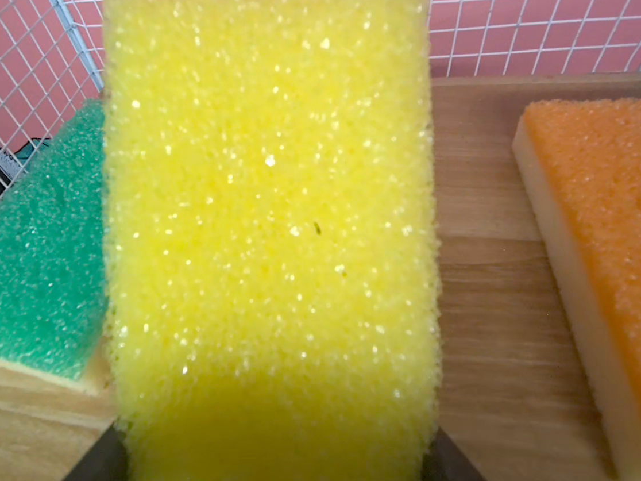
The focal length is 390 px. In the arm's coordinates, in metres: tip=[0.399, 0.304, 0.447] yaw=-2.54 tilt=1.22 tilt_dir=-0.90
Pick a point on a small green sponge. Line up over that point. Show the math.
Small green sponge: pixel (12, 307)
Going straight down, the gripper lands at: (265, 429)
Error right in the picture: about -0.080 m
Error up in the picture: about 0.035 m
Picture right, in the arm's axes = (cos(yaw), sin(yaw)) = (cos(-2.54), sin(-2.54)) = (-0.824, -0.566)
Picture up, in the arm's axes = (-sin(yaw), cos(yaw)) = (0.566, -0.824)
Move = error right * picture right + error up * picture up = -0.080 * (-0.824, -0.566) + 0.035 * (0.566, -0.824) = (0.086, 0.016) m
Goal = tip + move = (0.399, 0.304) + (0.086, 0.016) = (0.485, 0.320) m
Distance to move = sqrt(0.086^2 + 0.016^2) = 0.087 m
Lined up already (within 0.02 m)? 0.087 >= 0.02, so no
